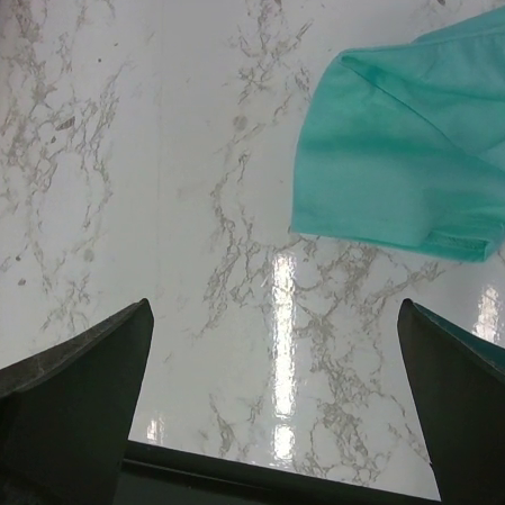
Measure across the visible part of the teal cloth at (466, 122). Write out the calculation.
Physical size ~ 16.3 cm
Opposite edges: (466, 21), (466, 260)
Size in the image = 260 - 21 = 239 px
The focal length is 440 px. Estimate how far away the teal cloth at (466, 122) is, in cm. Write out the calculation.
Distance = focal length * physical size / size in the image = 440 * 16.3 / 239 = 30.0 cm
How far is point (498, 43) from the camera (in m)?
0.281
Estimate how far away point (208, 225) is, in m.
0.374
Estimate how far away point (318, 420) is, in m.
0.336
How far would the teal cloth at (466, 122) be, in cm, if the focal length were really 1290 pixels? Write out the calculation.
Distance = focal length * physical size / size in the image = 1290 * 16.3 / 239 = 88.0 cm
